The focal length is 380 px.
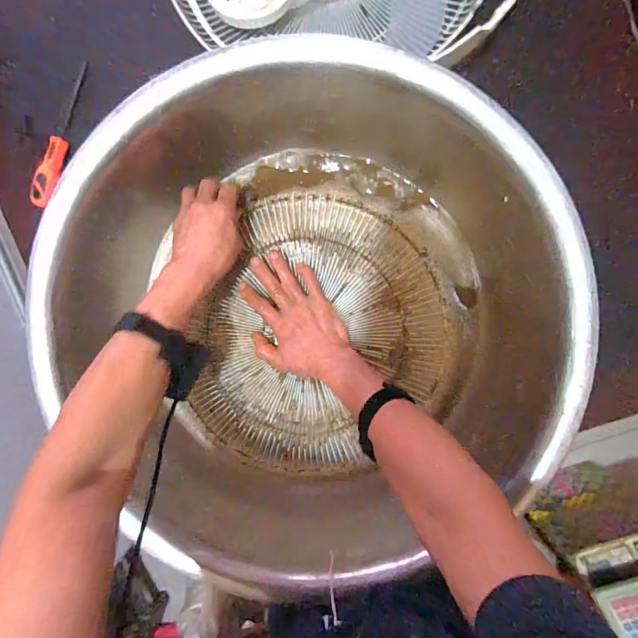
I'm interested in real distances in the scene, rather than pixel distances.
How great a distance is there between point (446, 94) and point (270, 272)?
12.89 inches

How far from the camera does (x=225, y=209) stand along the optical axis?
1.524 feet

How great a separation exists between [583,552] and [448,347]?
74.5 centimetres

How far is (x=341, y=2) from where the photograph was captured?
0.527 m

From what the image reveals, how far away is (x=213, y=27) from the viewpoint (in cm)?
50.6

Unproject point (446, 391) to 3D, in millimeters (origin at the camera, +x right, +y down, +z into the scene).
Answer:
(186, 106, 556)

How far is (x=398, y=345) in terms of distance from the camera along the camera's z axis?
21.07 inches

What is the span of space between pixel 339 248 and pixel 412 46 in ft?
0.922

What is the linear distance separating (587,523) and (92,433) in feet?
4.313

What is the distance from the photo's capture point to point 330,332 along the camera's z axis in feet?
1.661

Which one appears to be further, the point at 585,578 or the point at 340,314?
the point at 585,578

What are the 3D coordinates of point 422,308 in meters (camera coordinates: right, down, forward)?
(0.146, -0.014, 0.539)

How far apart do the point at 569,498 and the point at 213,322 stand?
3.917 feet

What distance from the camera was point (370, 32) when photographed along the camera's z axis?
0.519 metres

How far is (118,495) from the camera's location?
0.325 m

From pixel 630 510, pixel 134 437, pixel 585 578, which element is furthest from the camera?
pixel 630 510

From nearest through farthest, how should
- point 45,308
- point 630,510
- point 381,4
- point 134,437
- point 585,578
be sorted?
1. point 134,437
2. point 45,308
3. point 381,4
4. point 585,578
5. point 630,510

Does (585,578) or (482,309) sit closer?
(482,309)

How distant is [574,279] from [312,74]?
39.6 centimetres

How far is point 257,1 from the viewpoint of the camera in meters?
0.513

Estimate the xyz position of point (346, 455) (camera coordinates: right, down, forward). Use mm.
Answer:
(39, 195, 542)

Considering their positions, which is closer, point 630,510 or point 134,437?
point 134,437

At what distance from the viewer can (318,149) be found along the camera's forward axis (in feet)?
1.785
